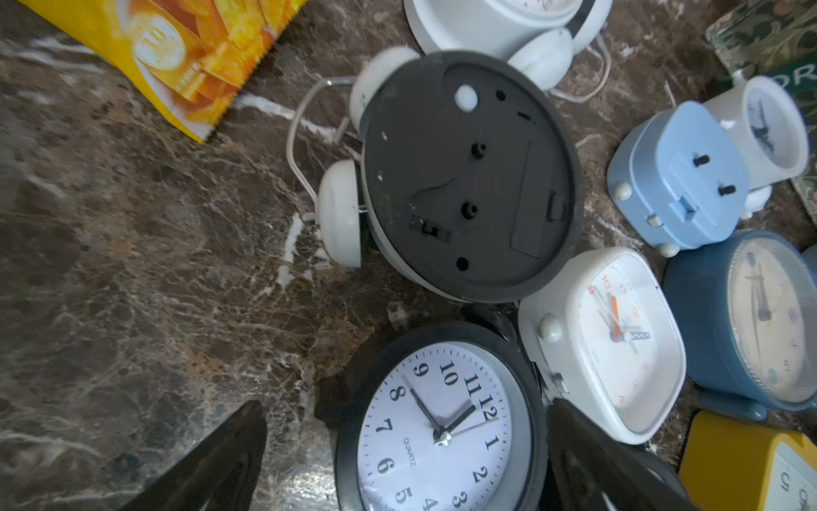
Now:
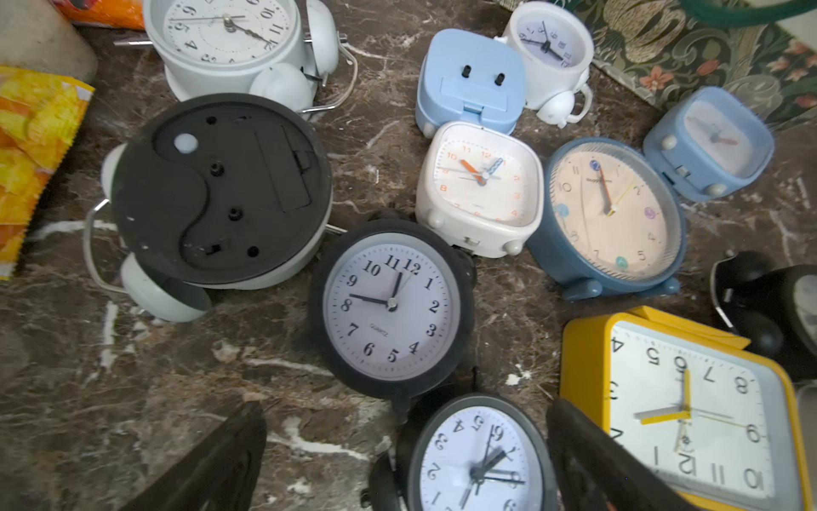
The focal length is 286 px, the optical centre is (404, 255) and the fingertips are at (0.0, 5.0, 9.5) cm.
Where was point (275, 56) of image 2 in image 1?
[563, 17]
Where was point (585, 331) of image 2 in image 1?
[729, 433]
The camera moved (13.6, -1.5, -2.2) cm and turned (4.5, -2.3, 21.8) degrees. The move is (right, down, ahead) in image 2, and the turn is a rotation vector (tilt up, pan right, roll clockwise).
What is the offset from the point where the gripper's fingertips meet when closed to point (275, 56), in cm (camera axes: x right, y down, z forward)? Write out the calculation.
Match in image 1: (563, 17)
Lens distortion: small
With the camera's turn undone = (563, 17) rotated by (-4.5, 2.3, -21.8) degrees = (475, 8)
Parallax in x = 475 - 275 = 200 px
Pixels from centre = 475 - 404 = 71 px
Depth = (focal length * move right - pixels from centre * move ahead) / parallax = (286 * 13.6 - 71 * (-2.2)) / 200 = (3889.6 - (-156.2)) / 200 = 4045.8 / 200 = 20.2 cm
Right of the camera ~ -9.2 cm
Down from the camera ~ -13.2 cm
From the fingertips = (right, down, depth) - fingertips = (-9.2, -13.2, 20.2) - (0.0, 5.0, 9.5) = (-9.2, -18.2, 10.7) cm
Would closing now pinch that exact spot? no
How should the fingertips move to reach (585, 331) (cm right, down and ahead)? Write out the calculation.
Match in image 1: (729, 433)
Lens distortion: small
With the camera's turn undone = (729, 433) rotated by (-4.5, 2.3, -21.8) degrees = (822, 324)
Parallax in x = 822 - 585 = 237 px
Pixels from centre = 822 - 404 = 418 px
Depth = (focal length * move right - pixels from centre * move ahead) / parallax = (286 * 13.6 - 418 * (-2.2)) / 237 = (3889.6 - (-919.6)) / 237 = 4809.2 / 237 = 20.3 cm
Right of the camera ~ 12.8 cm
Down from the camera ~ 5.0 cm
From the fingertips = (right, down, depth) - fingertips = (12.8, 5.0, 20.3) - (0.0, 5.0, 9.5) = (12.8, 0.0, 10.8) cm
Would closing now pinch that exact spot? no
